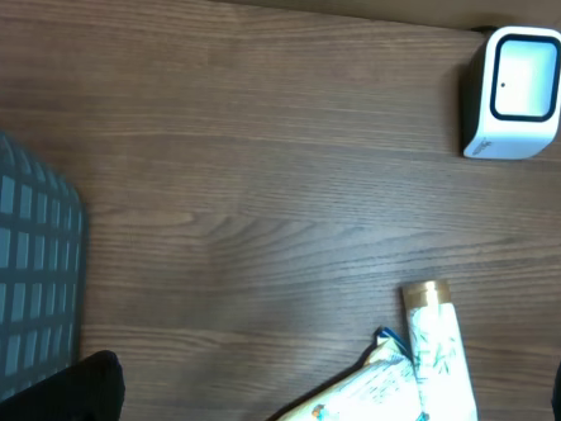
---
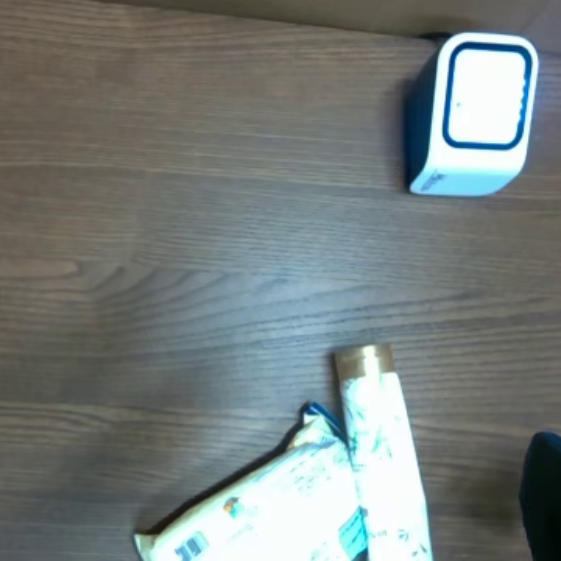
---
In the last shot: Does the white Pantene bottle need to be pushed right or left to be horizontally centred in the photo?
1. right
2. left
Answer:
2
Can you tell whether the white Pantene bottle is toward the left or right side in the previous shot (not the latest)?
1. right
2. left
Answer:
1
